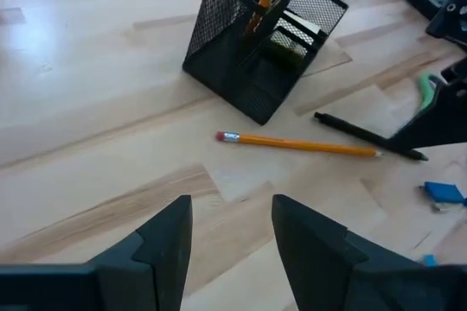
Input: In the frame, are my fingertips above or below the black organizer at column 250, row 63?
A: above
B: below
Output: B: below
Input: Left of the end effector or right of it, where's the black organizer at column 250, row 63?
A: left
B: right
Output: B: right
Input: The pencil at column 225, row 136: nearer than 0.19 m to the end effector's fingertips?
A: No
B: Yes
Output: B: Yes
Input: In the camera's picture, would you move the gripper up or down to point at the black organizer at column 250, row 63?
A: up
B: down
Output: A: up
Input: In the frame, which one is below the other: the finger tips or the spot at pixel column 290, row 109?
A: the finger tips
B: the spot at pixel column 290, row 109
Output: A: the finger tips
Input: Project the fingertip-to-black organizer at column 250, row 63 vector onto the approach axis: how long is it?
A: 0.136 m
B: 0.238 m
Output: B: 0.238 m
